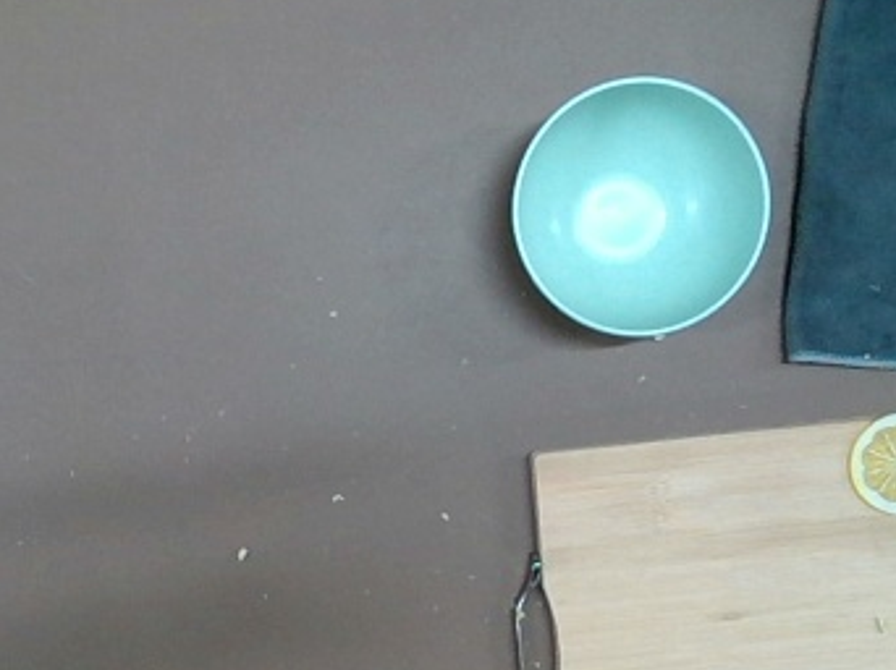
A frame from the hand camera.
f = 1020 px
Turned upside down by a half turn, would the image show the cutting board located at [758, 629] in its left half? -> yes
Which side edge of the frame is the green bowl located at [640, 205] farthest from: right or left? -> left
